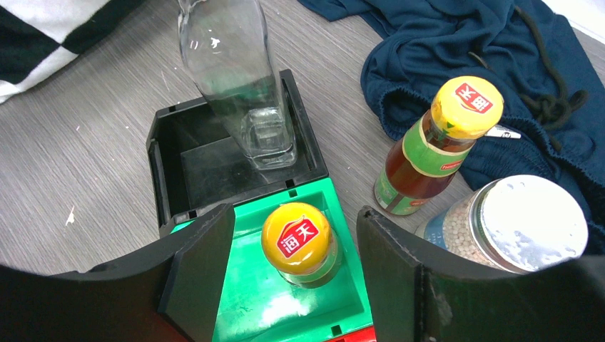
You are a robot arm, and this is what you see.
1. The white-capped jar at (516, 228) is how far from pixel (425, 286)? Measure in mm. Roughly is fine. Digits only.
139
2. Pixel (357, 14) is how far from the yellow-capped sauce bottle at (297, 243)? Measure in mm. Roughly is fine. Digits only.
377
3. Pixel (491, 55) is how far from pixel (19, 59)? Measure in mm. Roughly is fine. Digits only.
555
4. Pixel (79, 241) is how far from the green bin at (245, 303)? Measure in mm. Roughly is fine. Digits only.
211
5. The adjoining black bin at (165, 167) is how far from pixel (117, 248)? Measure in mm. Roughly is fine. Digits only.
111
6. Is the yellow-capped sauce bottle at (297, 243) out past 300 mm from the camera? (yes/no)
No.
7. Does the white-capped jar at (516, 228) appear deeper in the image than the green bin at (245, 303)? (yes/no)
No.
